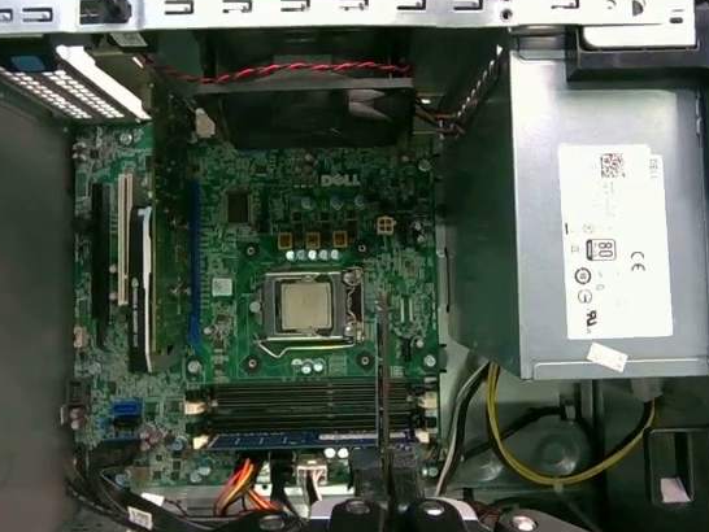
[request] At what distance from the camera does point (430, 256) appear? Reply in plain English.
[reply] The photo places point (430, 256) at a depth of 34.9 cm.
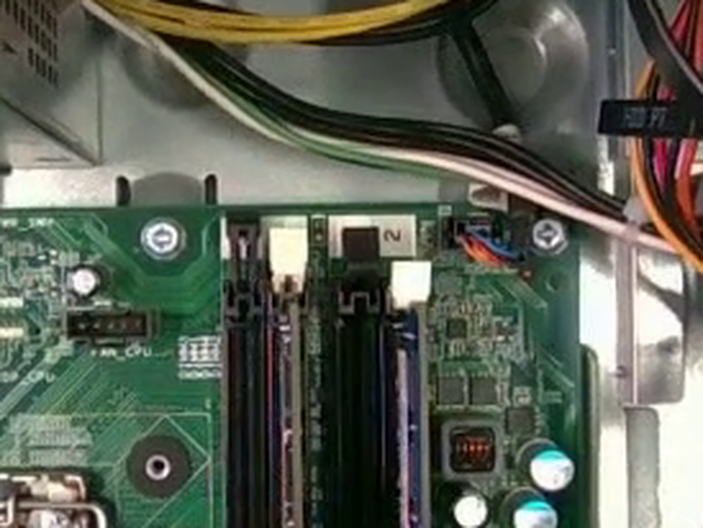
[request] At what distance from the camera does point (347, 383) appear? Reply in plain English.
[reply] The photo places point (347, 383) at a depth of 17.9 cm.
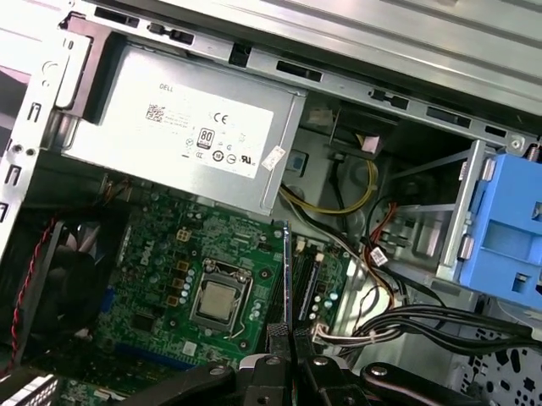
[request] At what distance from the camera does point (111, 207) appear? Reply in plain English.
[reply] The photo places point (111, 207) at a depth of 28.5 cm.
